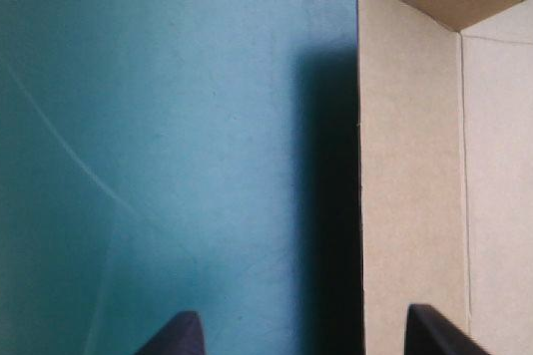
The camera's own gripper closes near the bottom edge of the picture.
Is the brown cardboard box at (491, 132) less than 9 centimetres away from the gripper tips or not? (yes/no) no
